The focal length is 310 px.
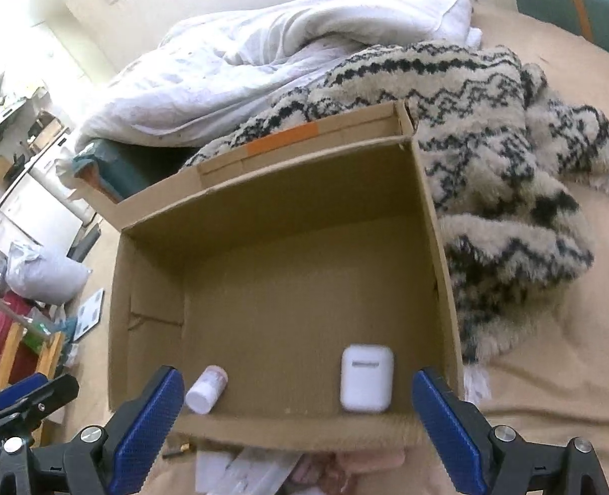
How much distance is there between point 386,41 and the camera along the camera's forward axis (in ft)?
1.74

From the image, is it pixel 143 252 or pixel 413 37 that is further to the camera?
pixel 413 37

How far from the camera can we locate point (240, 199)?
0.25 meters

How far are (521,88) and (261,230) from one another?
14.44 inches

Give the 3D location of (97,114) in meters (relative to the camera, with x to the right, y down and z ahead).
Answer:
(-0.412, -0.286, 0.483)

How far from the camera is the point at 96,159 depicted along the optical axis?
19.45 inches

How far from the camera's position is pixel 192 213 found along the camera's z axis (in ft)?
0.87

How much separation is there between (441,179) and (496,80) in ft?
0.56

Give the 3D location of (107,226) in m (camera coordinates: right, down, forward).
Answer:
(-1.533, -0.213, 2.065)

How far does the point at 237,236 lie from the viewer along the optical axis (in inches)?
12.42

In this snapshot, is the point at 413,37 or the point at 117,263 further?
the point at 413,37

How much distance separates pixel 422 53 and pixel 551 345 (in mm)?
404

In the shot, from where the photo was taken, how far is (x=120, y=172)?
1.787 feet

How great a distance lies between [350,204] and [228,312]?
0.17 m

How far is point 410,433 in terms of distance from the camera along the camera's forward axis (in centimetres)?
14.9

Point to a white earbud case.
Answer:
[366,378]

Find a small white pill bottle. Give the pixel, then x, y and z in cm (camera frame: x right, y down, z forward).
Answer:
[206, 389], at (-9.1, 12.9, 25.3)

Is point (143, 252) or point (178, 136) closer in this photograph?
point (143, 252)

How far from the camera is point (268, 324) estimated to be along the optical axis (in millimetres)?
296

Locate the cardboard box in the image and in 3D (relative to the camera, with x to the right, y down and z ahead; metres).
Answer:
(446, 290), at (0.075, 0.021, 0.151)
